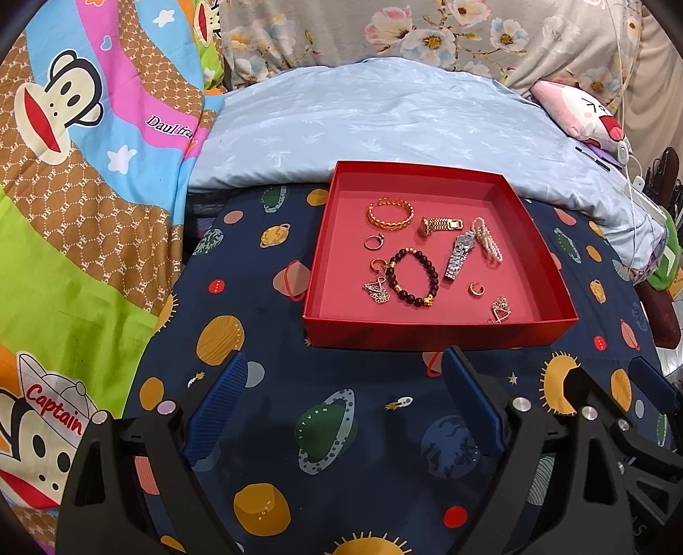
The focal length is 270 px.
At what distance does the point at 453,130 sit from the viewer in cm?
45.0

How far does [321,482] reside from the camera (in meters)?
0.157

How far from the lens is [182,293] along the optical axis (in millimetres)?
272

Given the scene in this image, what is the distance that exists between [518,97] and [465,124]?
623mm

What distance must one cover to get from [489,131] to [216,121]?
0.639 metres

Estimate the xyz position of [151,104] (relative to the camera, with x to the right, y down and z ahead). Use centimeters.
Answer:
(-39.5, -35.7, 36.7)

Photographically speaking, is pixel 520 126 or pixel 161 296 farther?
pixel 520 126

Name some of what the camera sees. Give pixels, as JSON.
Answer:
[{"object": "bright cartoon monkey blanket", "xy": [80, 165]}]

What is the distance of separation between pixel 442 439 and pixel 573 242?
0.356 m

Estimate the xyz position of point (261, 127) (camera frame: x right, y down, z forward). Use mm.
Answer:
(-158, -295, 457)

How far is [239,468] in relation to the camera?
16.1cm

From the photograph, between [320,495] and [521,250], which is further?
[521,250]

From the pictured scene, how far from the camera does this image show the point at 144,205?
0.313m

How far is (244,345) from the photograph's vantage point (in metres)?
0.230

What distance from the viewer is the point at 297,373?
0.699 ft

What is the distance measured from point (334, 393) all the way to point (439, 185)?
30.0 centimetres

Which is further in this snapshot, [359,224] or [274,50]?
[274,50]

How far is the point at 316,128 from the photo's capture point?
44.0 cm
